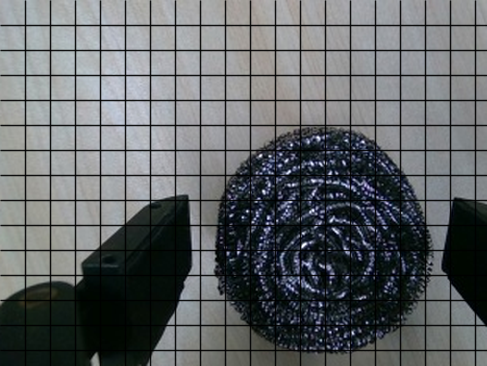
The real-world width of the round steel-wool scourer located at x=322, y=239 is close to 5.5 cm.
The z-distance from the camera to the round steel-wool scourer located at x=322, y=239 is 8.3 cm.
